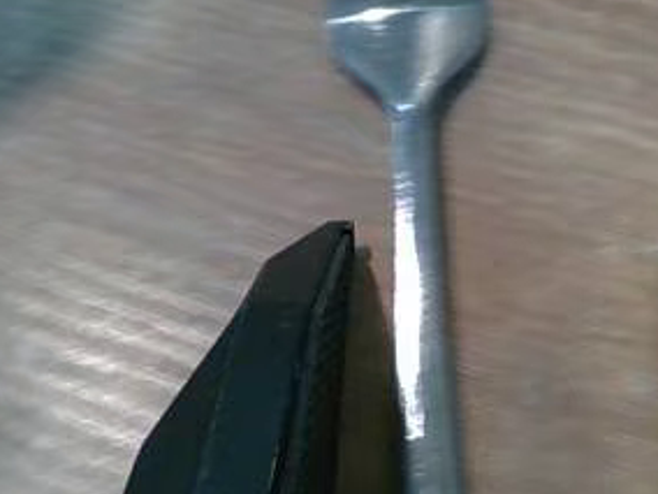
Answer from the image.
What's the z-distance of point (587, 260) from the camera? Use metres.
Around 0.104 metres

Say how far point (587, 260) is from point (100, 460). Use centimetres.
Around 5.6 centimetres

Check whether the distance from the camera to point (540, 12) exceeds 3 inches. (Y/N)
Y

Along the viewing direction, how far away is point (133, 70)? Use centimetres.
Around 12.3 centimetres

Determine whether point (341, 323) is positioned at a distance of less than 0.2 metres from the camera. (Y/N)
Y

